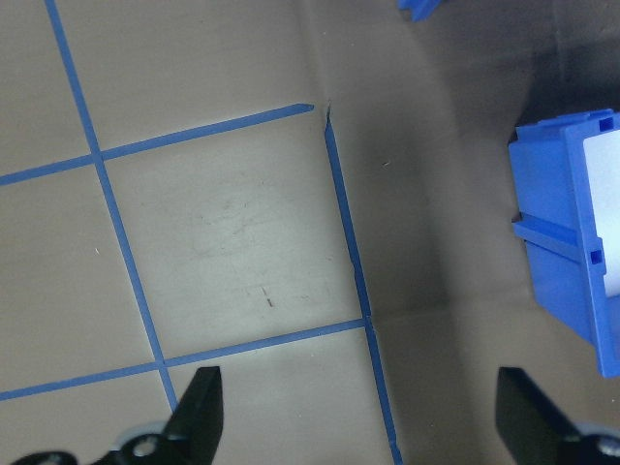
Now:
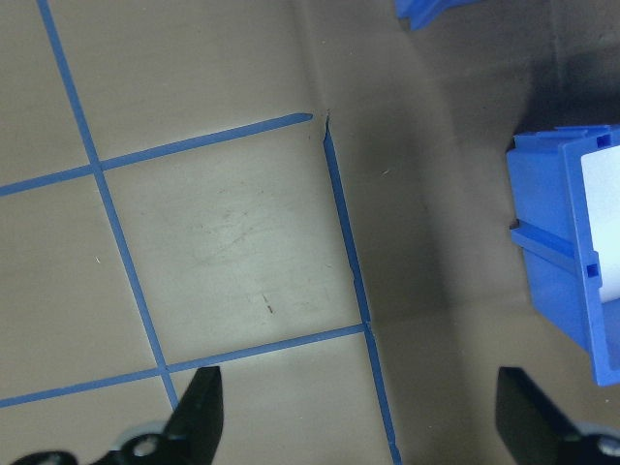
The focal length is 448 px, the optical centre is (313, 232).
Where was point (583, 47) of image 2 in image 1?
[585, 40]
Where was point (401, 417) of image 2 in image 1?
[402, 414]
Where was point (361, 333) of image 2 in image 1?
[362, 328]
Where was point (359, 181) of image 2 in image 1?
[360, 173]
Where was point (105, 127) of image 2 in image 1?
[106, 117]
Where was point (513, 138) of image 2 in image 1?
[515, 129]
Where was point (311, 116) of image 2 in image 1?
[312, 107]
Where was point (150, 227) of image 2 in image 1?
[150, 218]
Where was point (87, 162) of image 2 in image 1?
[88, 151]
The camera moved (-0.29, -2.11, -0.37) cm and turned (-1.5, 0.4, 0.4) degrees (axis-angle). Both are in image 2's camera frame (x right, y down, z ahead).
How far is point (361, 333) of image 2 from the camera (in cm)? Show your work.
In image 1: (362, 328)
Lens distortion: small
Corrected for the turn = (362, 328) rotated by (1.5, -0.4, -0.4) degrees = (359, 315)
Shift in y = 315 - 333 = -18 px
Pixels from centre = 315 - 232 = 83 px
Depth = (focal length × move down - pixels from centre × move ahead) / shift = (448 × (-2.11) - 83 × (-0.37)) / (-18) = (-945.28 - (-30.71)) / (-18) = -914.57 / (-18) = 50.8 cm
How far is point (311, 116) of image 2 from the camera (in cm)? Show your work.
In image 1: (312, 107)
Lens distortion: small
Corrected for the turn = (312, 107) rotated by (1.5, -0.4, -0.4) degrees = (308, 94)
Shift in y = 94 - 116 = -22 px
Pixels from centre = 94 - 232 = -138 px
Depth = (focal length × move down - pixels from centre × move ahead) / shift = (448 × (-2.11) - (-138) × (-0.37)) / (-22) = (-945.28 - 51.06) / (-22) = -996.34 / (-22) = 45.3 cm
